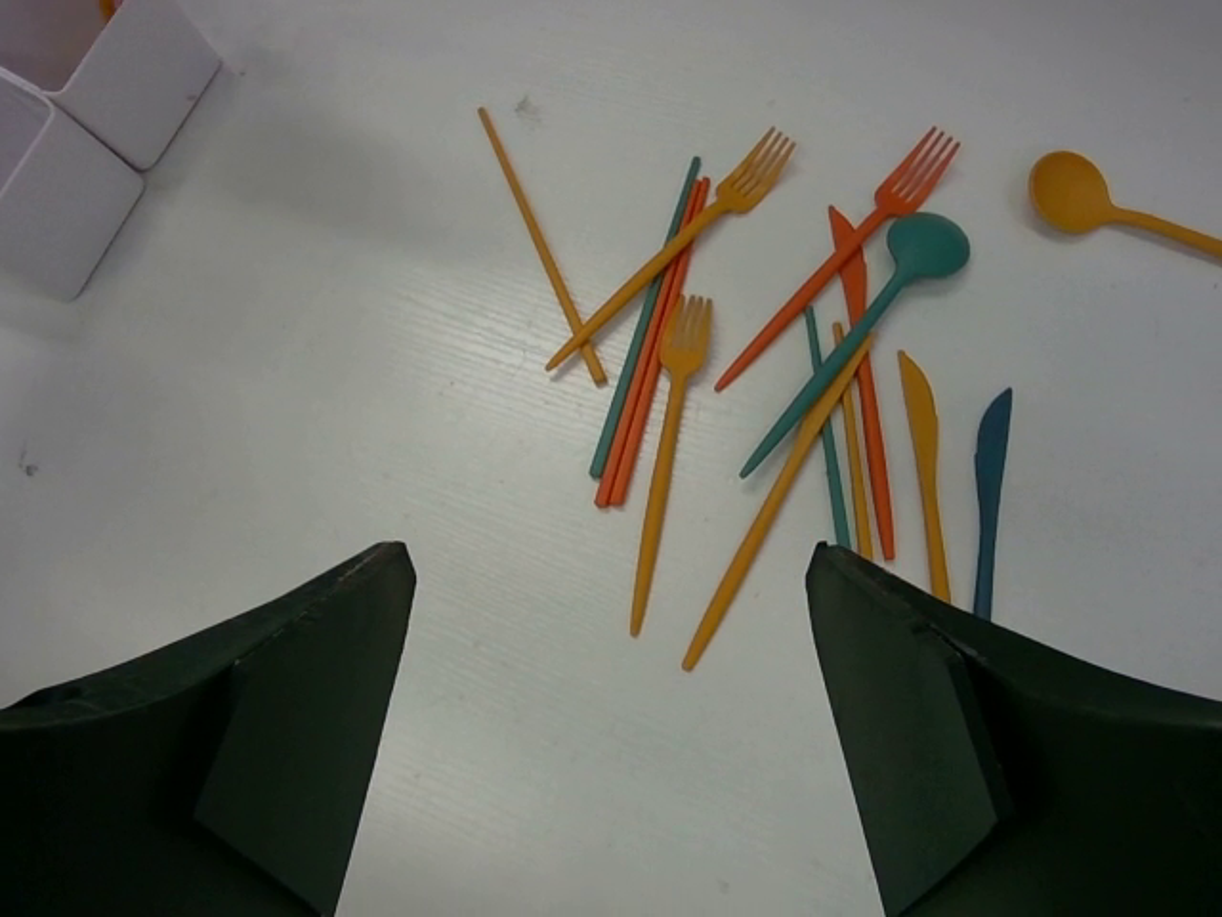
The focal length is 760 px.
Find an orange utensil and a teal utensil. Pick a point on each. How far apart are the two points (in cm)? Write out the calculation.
Orange utensil: pixel (905, 190), depth: about 39.3 cm
Teal utensil: pixel (930, 249), depth: about 37.6 cm
Difference in the image plane: about 3.6 cm
Depth difference = 39.3 - 37.6 = 1.7 cm
Total distance = sqrt(difference in the image plane^2 + depth difference^2) = sqrt(3.6^2 + 1.7^2) = 4.0 cm
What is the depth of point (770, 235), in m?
0.399
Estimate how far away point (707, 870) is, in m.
0.334
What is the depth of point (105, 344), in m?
0.442
